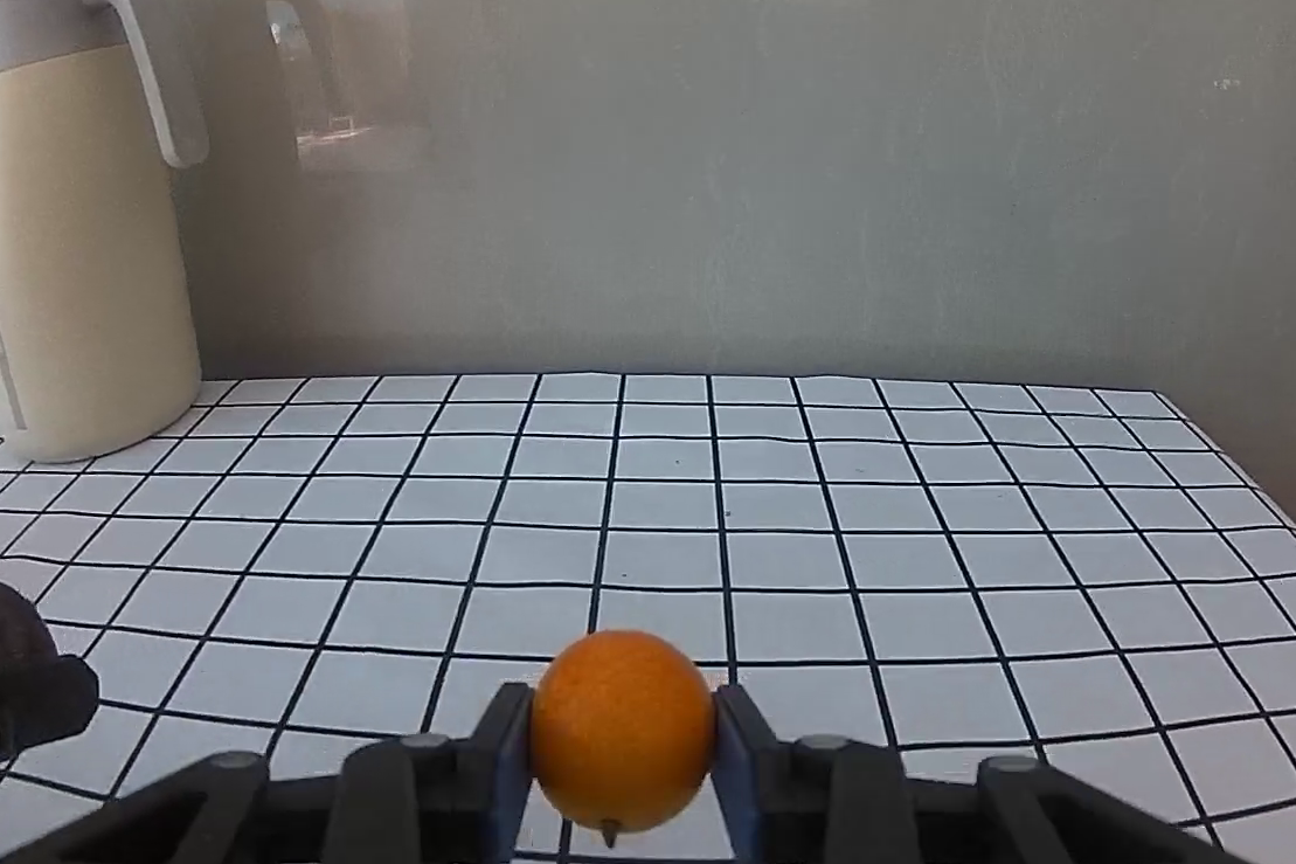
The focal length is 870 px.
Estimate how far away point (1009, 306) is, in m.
0.489
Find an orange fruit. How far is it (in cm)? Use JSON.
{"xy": [622, 726], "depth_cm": 11.3}
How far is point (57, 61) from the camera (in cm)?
32.1
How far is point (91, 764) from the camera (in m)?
0.225
